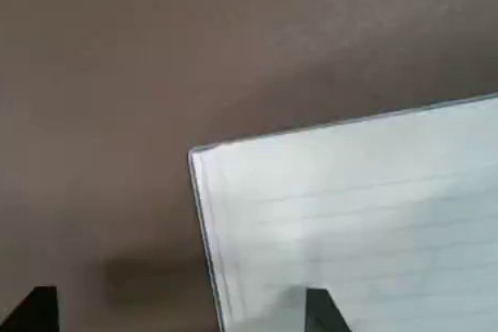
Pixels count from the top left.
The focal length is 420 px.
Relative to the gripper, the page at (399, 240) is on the right.
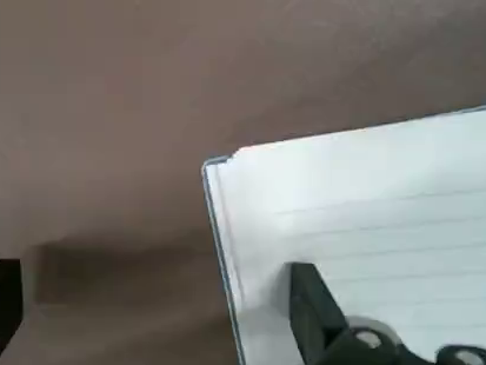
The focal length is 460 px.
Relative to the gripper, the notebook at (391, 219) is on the right.
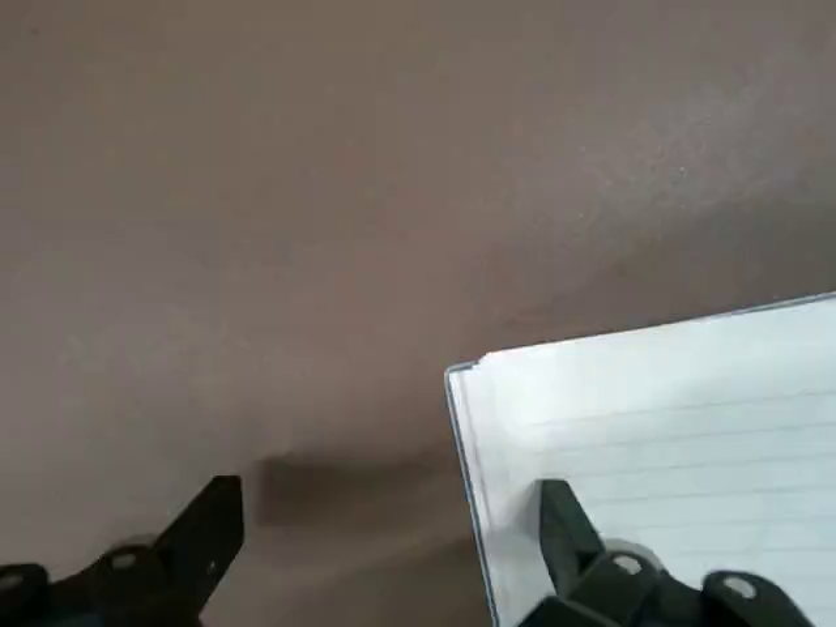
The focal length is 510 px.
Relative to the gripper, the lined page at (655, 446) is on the right.
